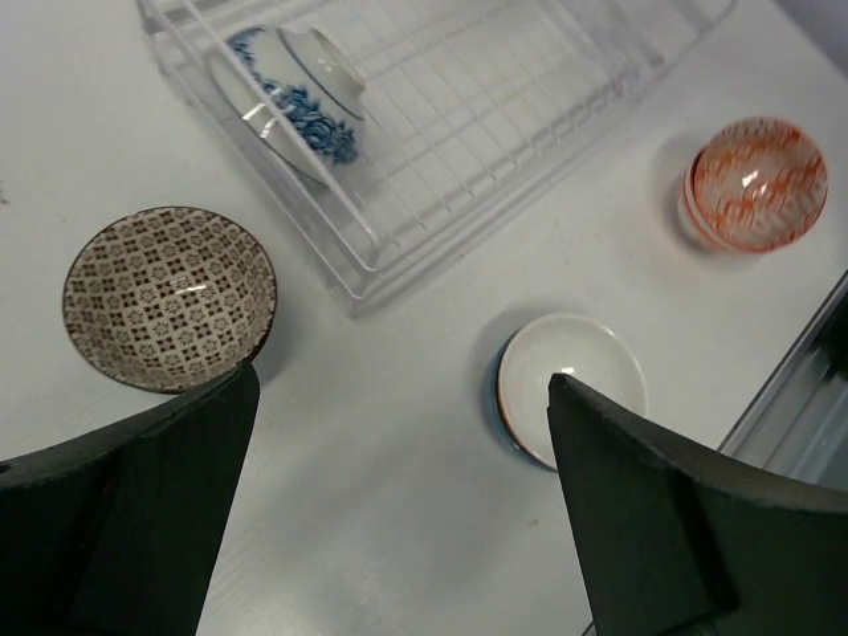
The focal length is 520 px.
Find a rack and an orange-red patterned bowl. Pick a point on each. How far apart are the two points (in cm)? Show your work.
Rack: pixel (490, 93), depth ≈ 50.5 cm
Orange-red patterned bowl: pixel (755, 199), depth ≈ 50.2 cm
Difference across the image ≈ 27.9 cm
Depth difference = 50.5 − 50.2 = 0.3 cm
Straight-line distance = √(difference across the image² + depth difference²) = √(27.9² + 0.3²) = 27.9 cm
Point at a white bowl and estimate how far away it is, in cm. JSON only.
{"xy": [561, 343], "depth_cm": 40.5}
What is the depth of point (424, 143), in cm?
47.0
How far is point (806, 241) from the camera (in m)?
0.56
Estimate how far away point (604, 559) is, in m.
0.10
